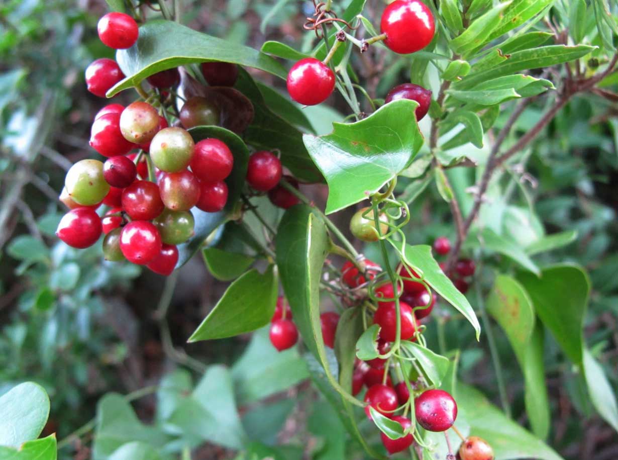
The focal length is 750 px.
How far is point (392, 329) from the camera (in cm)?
13.4
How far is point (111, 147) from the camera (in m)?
0.132
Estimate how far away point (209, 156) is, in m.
0.129
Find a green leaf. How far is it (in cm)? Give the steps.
Position in the image: (182, 52)
Endpoints: (117, 54), (276, 61)
Size in the image = √((276 − 117)² + (61 − 54)²) = 159 px
Real size ≈ 2.7 cm
Distance = focal length × real size ÷ size in the image = 750 × 2.7 ÷ 159 = 12.7 cm
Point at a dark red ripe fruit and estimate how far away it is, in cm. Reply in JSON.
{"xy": [412, 96], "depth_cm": 12.6}
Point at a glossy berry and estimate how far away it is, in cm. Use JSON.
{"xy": [310, 81], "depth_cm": 12.3}
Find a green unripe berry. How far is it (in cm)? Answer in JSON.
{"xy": [86, 182], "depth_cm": 13.1}
